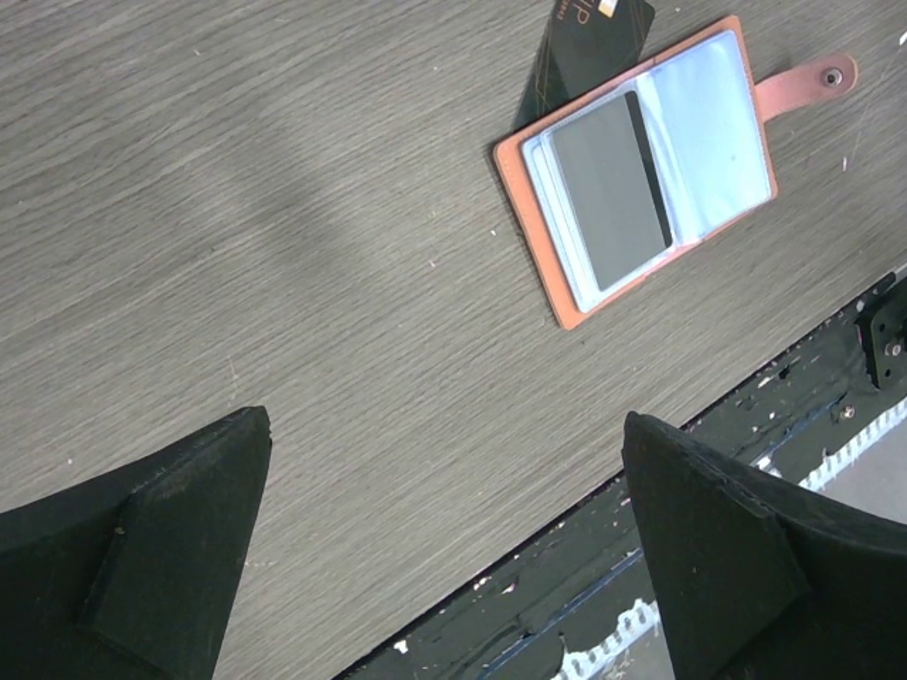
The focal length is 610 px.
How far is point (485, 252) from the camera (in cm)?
30.1
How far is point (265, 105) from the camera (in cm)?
24.4
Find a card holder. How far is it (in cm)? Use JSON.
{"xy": [637, 170], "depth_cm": 31.2}
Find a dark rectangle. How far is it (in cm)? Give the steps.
Position in the image: (603, 149)
Opposite edges: (591, 111), (640, 267)
Span in pixels = √((640 - 591)² + (267 - 111)²) = 164 px
Physical span ≈ 8.5 cm
Distance from the camera = focal length · physical span / span in pixels = 610 · 8.5 / 164 = 31.6 cm
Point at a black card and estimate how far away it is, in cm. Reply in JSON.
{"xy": [598, 29], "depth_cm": 29.3}
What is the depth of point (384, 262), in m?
0.281
